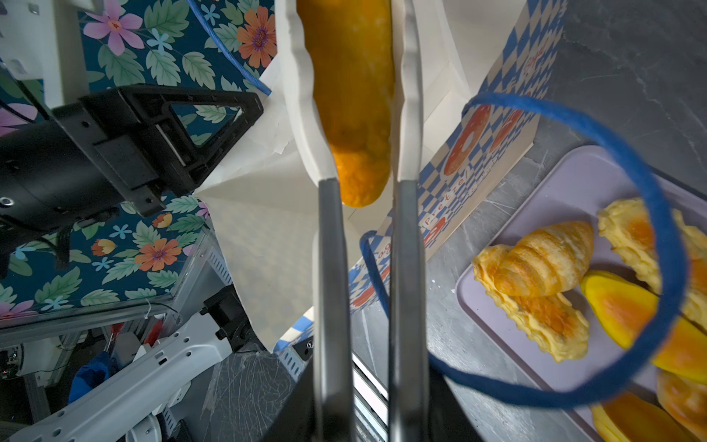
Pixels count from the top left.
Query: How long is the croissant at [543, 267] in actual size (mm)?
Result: 117 mm, roughly.
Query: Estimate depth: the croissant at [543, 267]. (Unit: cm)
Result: It's 27.2 cm away.
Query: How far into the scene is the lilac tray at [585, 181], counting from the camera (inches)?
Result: I'd say 12.7 in.
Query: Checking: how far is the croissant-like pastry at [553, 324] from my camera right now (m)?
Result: The depth is 0.289 m.
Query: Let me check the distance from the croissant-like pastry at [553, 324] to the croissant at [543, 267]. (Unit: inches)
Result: I get 2.8 in.
